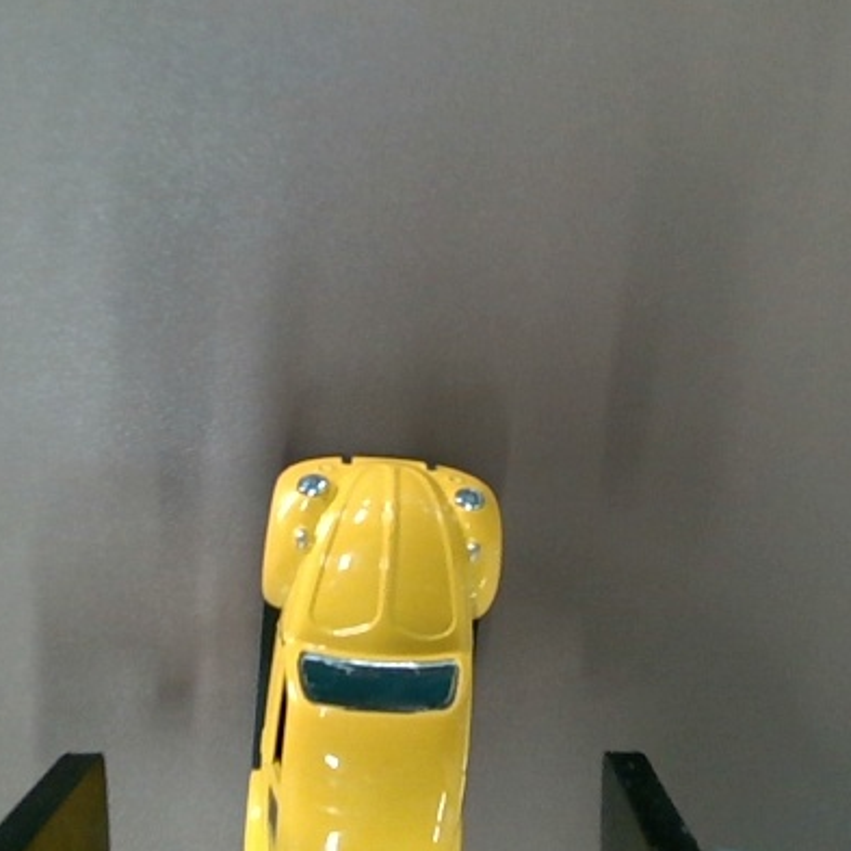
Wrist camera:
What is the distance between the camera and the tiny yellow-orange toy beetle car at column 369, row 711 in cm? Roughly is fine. About 15 centimeters
